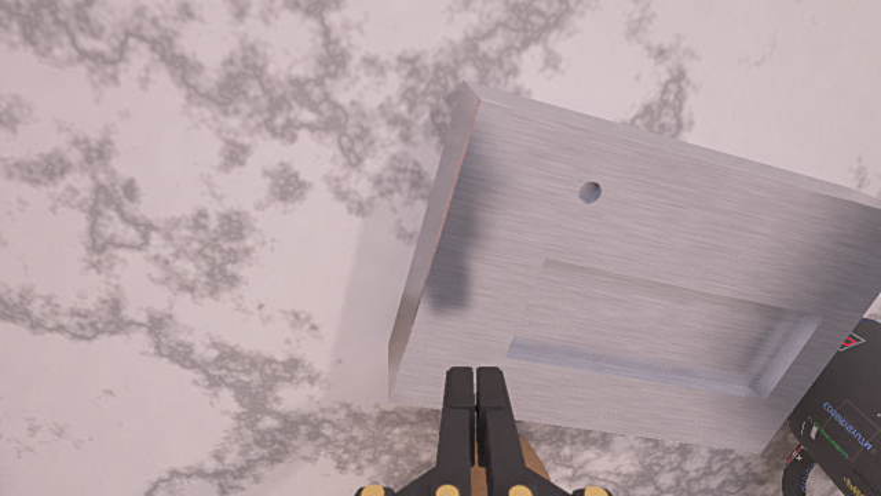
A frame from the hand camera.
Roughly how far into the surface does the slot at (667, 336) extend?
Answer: 0.3 in
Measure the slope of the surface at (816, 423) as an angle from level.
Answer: 87°
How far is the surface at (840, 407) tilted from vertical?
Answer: 3°
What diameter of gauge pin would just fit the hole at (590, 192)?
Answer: 0.3 in
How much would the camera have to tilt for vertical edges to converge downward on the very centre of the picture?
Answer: 27°
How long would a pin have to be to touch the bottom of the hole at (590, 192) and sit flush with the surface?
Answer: 0.2 in
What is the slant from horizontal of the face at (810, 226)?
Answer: 0°
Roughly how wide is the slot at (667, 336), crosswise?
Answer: 1.6 in
